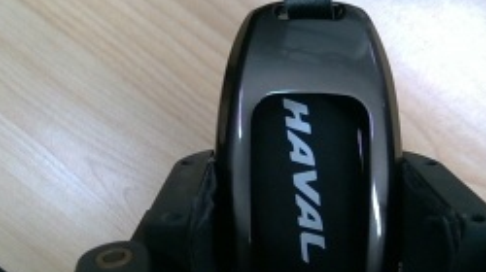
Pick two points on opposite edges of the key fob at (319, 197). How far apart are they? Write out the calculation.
Actual size ~ 3.8 cm
Opposite edges: (218, 197), (397, 197)
Apparent size = 397 - 218 = 179 px
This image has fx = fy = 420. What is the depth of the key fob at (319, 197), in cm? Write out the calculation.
Distance from the camera = focal length * actual size / apparent size = 420 * 3.8 / 179 = 8.9 cm
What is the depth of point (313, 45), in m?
0.089
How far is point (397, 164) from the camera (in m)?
0.091
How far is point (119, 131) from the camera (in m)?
0.258
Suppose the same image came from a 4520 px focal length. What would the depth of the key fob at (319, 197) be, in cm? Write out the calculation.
Distance from the camera = focal length * actual size / apparent size = 4520 * 3.8 / 179 = 96.0 cm
